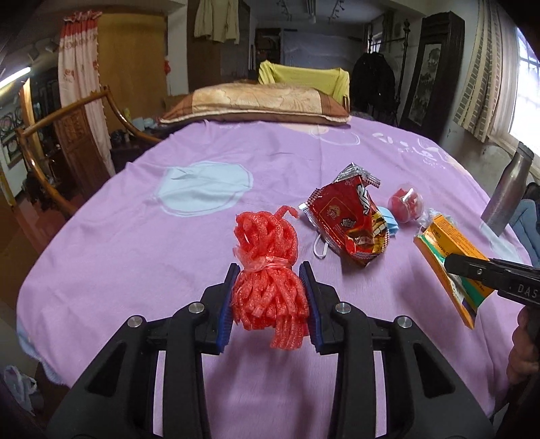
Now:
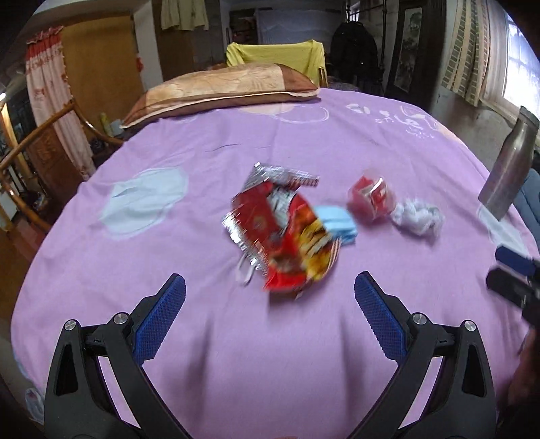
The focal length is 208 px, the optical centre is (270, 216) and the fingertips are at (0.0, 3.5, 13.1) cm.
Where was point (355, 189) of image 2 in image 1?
[396, 197]
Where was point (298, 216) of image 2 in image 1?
[371, 204]
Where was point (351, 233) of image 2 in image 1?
[394, 227]
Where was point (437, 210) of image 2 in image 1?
[453, 219]
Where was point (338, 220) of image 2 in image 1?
[387, 216]
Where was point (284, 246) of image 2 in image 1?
[365, 223]
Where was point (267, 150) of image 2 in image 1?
[315, 162]
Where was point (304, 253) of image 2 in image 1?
[372, 233]
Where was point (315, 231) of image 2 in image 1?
[377, 219]
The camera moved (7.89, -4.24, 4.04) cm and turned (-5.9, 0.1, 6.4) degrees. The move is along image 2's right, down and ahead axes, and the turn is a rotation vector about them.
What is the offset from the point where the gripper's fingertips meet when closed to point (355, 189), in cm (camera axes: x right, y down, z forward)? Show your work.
Match in image 1: (396, 197)
Lens distortion: too large to triangulate
Estimated depth: about 21.0 cm
Right of the camera: about 9.2 cm
Down from the camera: about -2.9 cm
Offset = (right, down, depth) - fingertips = (9.2, -2.9, 21.0) - (0.0, 3.5, 13.1) = (9.2, -6.4, 7.9) cm
Between the fingers? no
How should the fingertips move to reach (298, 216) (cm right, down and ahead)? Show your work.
Match in image 1: (371, 204)
Lens distortion: too large to triangulate
Estimated depth: about 14.9 cm
Right of the camera = (x - centre x) * depth / focal length = (298 - 270) * 14.9 / 208 = 2.0 cm
Down from the camera = (y - centre y) * depth / focal length = (216 - 216) * 14.9 / 208 = 0.0 cm
Offset = (right, down, depth) - fingertips = (2.0, 0.0, 14.9) - (0.0, 3.5, 13.1) = (2.0, -3.5, 1.8) cm
Between the fingers? no
